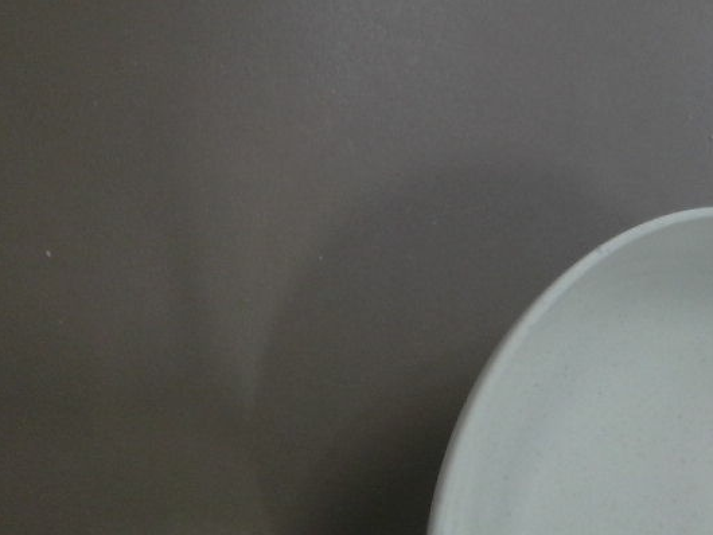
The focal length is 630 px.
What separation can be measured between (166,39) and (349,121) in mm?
61

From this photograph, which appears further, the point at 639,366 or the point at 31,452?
the point at 639,366

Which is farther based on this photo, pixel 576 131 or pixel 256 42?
pixel 576 131

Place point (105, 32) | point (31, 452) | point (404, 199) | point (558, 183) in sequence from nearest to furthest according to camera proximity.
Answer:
point (31, 452)
point (105, 32)
point (404, 199)
point (558, 183)

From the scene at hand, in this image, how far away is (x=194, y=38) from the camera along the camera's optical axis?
192 millimetres

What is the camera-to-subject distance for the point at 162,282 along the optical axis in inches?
7.08

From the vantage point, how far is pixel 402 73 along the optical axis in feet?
0.707

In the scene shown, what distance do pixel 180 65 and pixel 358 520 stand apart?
5.76 inches

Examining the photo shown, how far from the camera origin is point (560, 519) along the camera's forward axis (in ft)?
0.603

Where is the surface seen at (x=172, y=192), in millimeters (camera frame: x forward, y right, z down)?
(185, -53, -22)

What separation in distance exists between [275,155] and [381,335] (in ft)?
0.215

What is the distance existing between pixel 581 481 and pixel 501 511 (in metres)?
0.032

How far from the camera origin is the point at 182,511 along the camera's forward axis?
17.2 cm

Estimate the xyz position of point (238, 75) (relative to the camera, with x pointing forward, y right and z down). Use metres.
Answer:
(0.195, -0.036, -0.060)

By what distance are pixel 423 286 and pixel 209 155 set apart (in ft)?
0.260

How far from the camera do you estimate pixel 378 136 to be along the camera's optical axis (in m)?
0.209

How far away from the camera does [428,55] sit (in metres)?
0.220

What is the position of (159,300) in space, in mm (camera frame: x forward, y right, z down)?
(179, -55, 9)

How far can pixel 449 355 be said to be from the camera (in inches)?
8.08

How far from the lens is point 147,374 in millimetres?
175

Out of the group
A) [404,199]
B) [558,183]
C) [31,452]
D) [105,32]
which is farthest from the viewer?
[558,183]

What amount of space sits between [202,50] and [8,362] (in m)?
0.104

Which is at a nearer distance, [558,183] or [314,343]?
[314,343]
